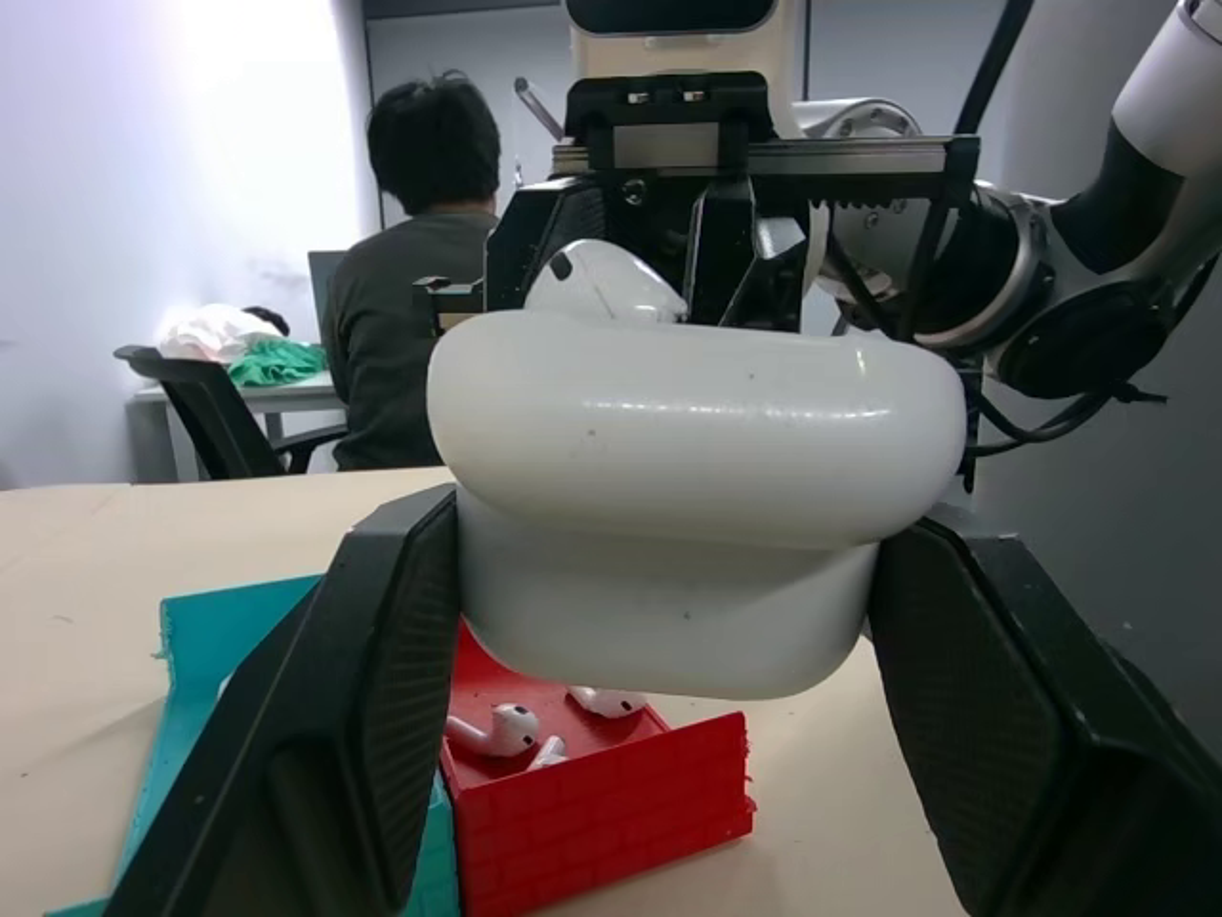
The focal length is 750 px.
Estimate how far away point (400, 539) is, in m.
0.079
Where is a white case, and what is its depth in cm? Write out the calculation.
Pixel: (694, 499)
Endpoints: (458, 489), (905, 527)
Size in the image = √((905 − 458)² + (527 − 489)²) = 449 px
Actual size ≈ 4.7 cm
Distance from the camera = focal length × actual size / size in the image = 750 × 4.7 / 449 = 7.9 cm
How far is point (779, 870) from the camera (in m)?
0.196
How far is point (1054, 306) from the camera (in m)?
0.275
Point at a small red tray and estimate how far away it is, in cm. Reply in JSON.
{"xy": [611, 793], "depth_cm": 18.3}
